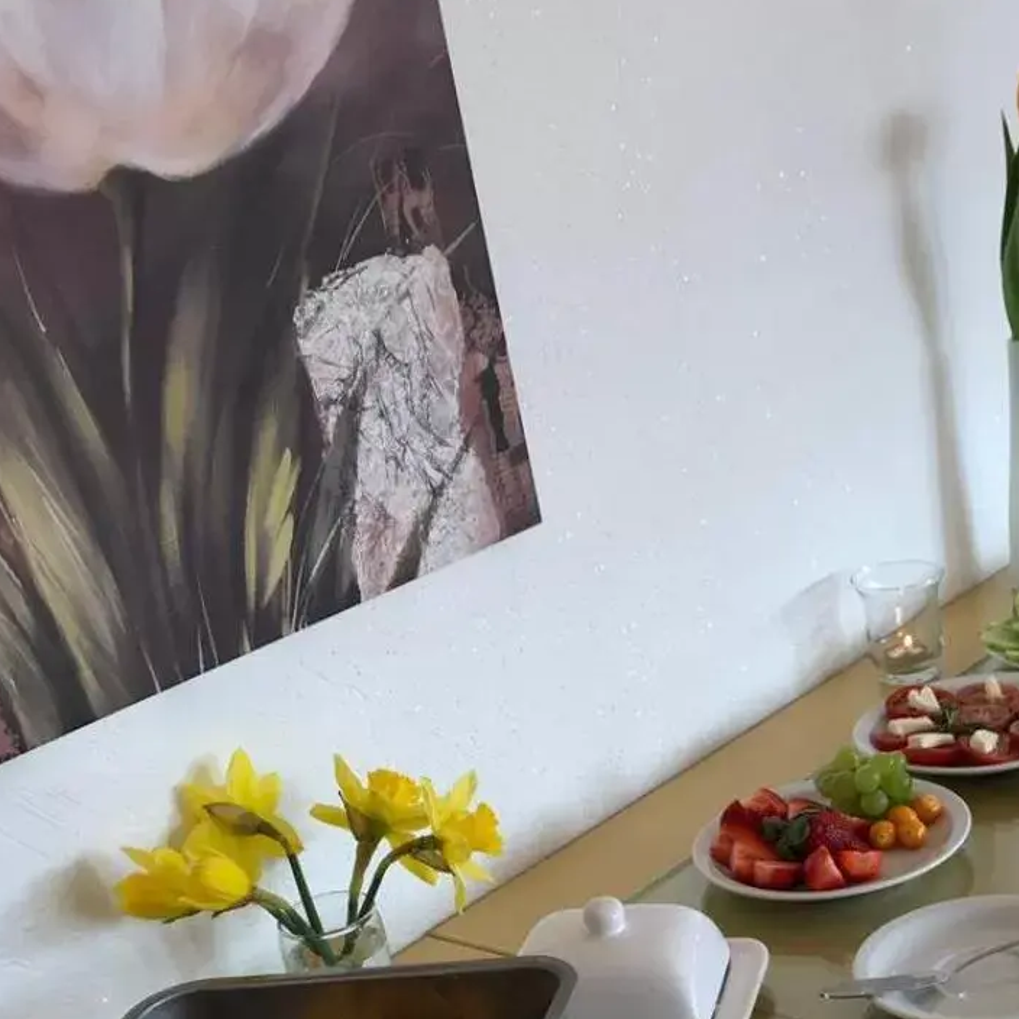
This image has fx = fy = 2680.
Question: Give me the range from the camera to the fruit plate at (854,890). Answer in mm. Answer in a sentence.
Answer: In this image, the depth of the fruit plate at (854,890) is roughly 1636 millimeters.

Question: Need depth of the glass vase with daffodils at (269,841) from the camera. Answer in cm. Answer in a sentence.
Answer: The glass vase with daffodils at (269,841) has a depth from the camera of 155.1 centimeters.

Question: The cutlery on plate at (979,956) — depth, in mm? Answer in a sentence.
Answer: In this image, the depth of the cutlery on plate at (979,956) is roughly 1535 millimeters.

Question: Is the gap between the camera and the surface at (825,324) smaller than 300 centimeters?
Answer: Yes

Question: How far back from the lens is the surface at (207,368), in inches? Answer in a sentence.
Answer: The z-distance from the camera to the surface at (207,368) is 59.3 inches.

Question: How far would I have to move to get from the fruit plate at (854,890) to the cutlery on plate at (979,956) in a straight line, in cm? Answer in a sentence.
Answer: Going straight from the fruit plate at (854,890) to the cutlery on plate at (979,956) covers 12.6 centimeters.

